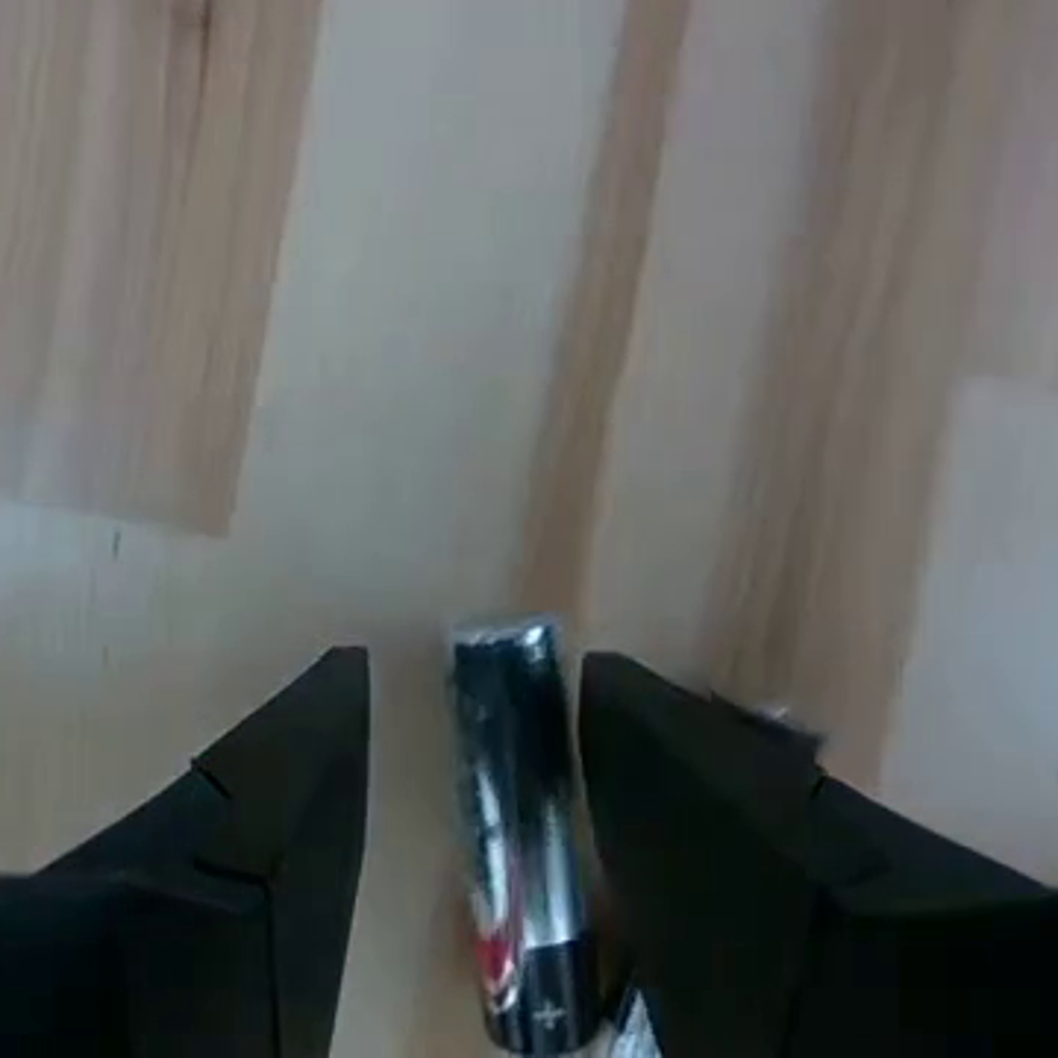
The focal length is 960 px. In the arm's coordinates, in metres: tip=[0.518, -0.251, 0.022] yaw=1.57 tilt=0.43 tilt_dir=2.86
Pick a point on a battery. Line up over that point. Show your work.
Battery: at (512, 809)
Going straight down, the gripper lands at: (479, 705)
Gap right in the picture ≈ 0.002 m
Gap up in the picture ≈ -0.011 m
Picture right, in the arm's axes = (cos(yaw), sin(yaw)) = (cos(1.57), sin(1.57)) = (0.001, 1.000)
Picture up, in the arm's axes = (-sin(yaw), cos(yaw)) = (-1.000, 0.001)
Move = gap right · picture right + gap up · picture up = 0.002 · (0.001, 1.000) + (-0.011) · (-1.000, 0.001) = (0.011, 0.002) m
Target = tip + move = (0.518, -0.251) + (0.011, 0.002) = (0.529, -0.249) m
Distance to move = √(0.011² + 0.002²) = 0.011 m
Lined up before the move (within 0.02 m)? 0.011 < 0.02, so yes
